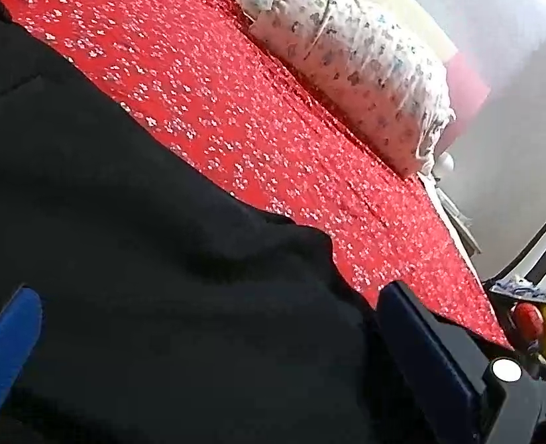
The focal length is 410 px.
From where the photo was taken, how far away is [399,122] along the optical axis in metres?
1.181

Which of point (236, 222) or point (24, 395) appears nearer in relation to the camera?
point (24, 395)

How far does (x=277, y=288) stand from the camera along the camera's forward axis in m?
0.260

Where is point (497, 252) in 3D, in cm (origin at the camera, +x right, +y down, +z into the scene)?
(143.3, 22.5, 231.0)

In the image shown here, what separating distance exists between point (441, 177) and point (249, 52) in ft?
4.829

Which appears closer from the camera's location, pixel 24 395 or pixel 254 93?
pixel 24 395

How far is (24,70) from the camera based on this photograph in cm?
18.3

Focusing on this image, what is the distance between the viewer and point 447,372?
0.267 ft

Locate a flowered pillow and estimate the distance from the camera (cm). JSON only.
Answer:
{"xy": [352, 59], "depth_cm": 110.1}

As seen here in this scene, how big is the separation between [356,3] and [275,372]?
1263mm

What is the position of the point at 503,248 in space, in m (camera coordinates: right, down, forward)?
(1.471, 0.207, 2.302)

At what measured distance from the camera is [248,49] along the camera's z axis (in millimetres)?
977

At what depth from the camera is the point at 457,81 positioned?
1794mm

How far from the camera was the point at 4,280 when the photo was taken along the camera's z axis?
4.69 inches

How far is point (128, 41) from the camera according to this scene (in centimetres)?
43.2

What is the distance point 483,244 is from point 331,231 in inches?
85.03

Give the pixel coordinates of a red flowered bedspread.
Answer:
(187,59)

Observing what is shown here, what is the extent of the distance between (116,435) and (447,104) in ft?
4.529

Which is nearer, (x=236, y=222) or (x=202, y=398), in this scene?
(x=202, y=398)
